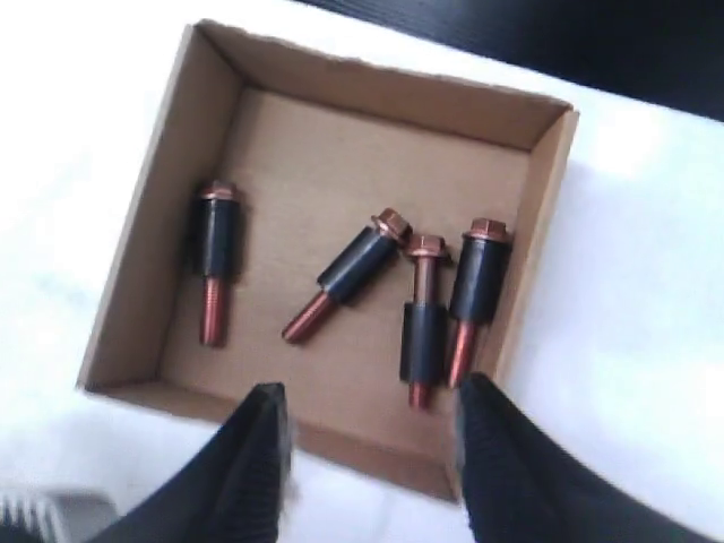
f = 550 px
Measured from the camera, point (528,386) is 9.0 inches away.
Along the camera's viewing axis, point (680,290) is 9.0 inches out.
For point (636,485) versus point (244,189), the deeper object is point (244,189).
